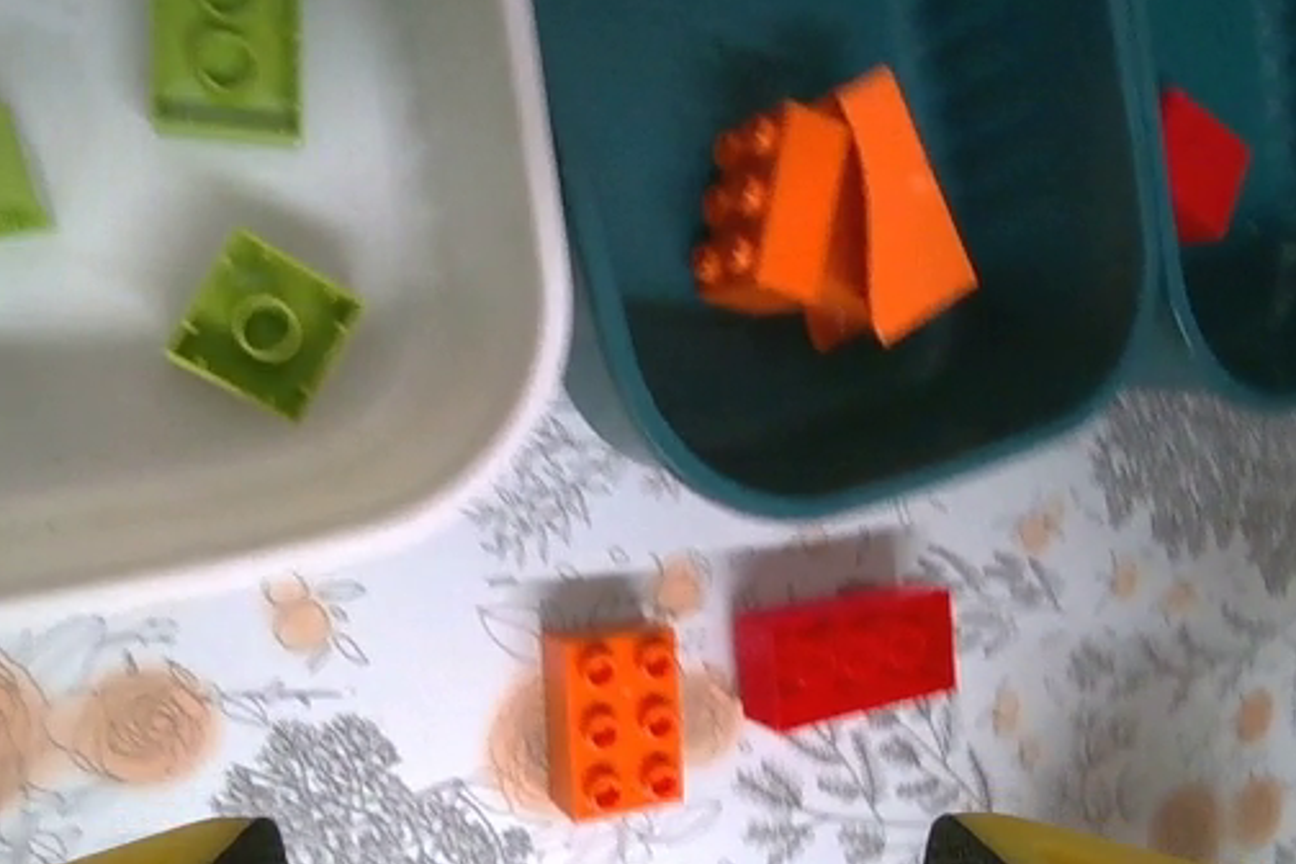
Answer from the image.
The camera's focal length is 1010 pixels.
Estimate the distance between the camera and the white tray. Reply in plain English.
Roughly 24.1 centimetres from the viewpoint.

Before I do anything, I need to know how wide the loose orange brick is. Reply in plain English.
3.6 centimetres or so.

How far away from the viewer does the loose orange brick sit? Reply in plain English.
26.0 centimetres.

